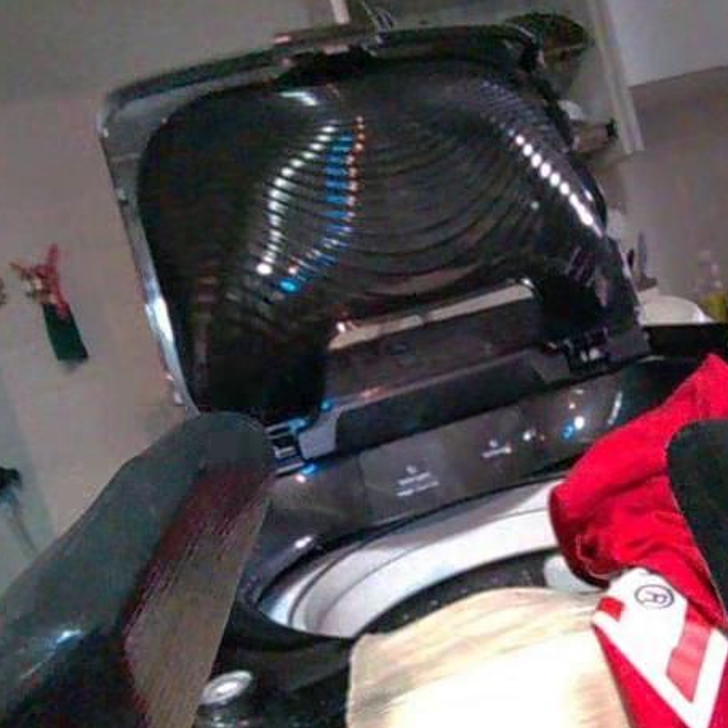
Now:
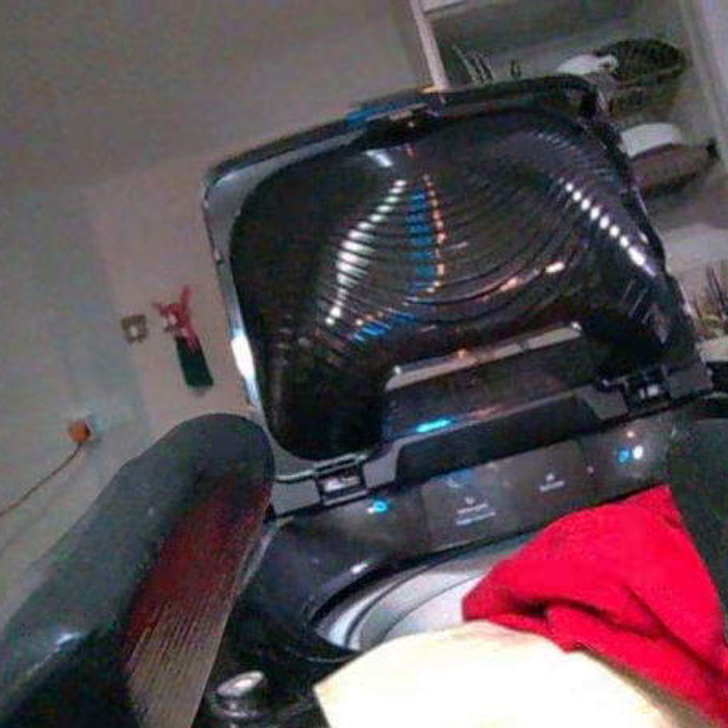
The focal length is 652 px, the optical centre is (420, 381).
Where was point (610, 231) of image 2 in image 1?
[560, 188]
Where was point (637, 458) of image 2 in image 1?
[579, 423]
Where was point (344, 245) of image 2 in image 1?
[277, 184]
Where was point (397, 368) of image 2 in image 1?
[340, 325]
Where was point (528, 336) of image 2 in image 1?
[480, 294]
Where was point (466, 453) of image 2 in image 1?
[408, 420]
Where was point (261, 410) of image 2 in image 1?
[179, 373]
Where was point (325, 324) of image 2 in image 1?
[257, 272]
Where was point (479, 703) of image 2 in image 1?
[550, 686]
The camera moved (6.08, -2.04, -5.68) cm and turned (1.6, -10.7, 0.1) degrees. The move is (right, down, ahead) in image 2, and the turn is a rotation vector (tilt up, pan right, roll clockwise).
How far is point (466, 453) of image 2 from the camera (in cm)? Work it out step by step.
In image 1: (408, 420)
Lens distortion: small
With the camera's turn undone = (408, 420) rotated by (-1.6, 10.7, -0.1) degrees = (531, 439)
Shift in x = 531 − 466 = 65 px
Pixels from centre = 531 − 420 = 111 px
Depth = (focal length × move right − pixels from centre × move ahead) / shift = (652 × 6.08 − 111 × (-5.68)) / 65 = (3964.16 − (-630.48)) / 65 = 4594.64 / 65 = 70.7 cm
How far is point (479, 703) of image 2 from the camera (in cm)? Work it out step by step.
In image 1: (550, 686)
Lens distortion: small
With the camera's turn undone = (550, 686) rotated by (-1.6, 10.7, -0.1) degrees = (687, 727)
Shift in x = 687 − 479 = 208 px
Pixels from centre = 687 − 420 = 267 px
Depth = (focal length × move right − pixels from centre × move ahead) / shift = (652 × 6.08 − 267 × (-5.68)) / 208 = (3964.16 − (-1516.56)) / 208 = 5480.72 / 208 = 26.3 cm
